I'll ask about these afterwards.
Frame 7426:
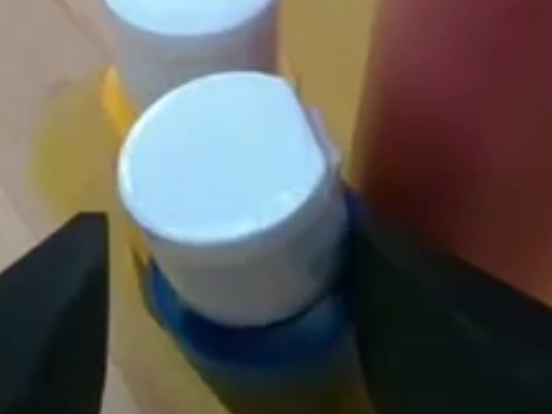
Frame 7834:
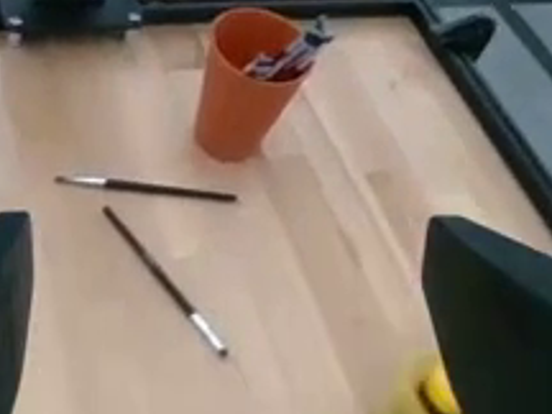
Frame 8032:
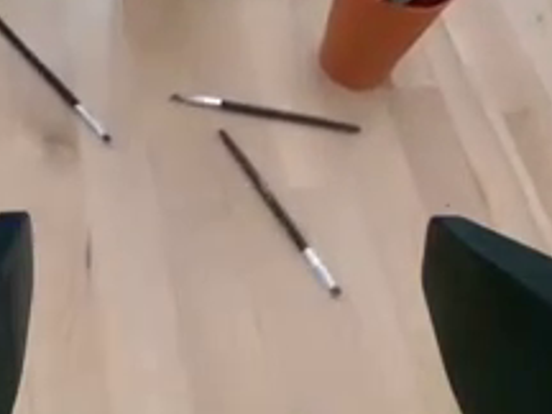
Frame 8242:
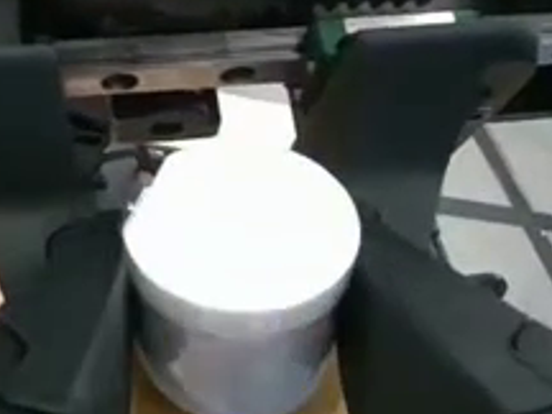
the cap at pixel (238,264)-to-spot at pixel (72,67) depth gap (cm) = 3.9
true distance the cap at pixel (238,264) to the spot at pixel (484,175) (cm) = 262.0
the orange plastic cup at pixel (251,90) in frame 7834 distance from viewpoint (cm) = 60.8
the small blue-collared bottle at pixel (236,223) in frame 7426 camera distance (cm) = 9.1
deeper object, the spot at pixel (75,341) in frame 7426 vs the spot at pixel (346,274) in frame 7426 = spot at pixel (346,274) in frame 7426
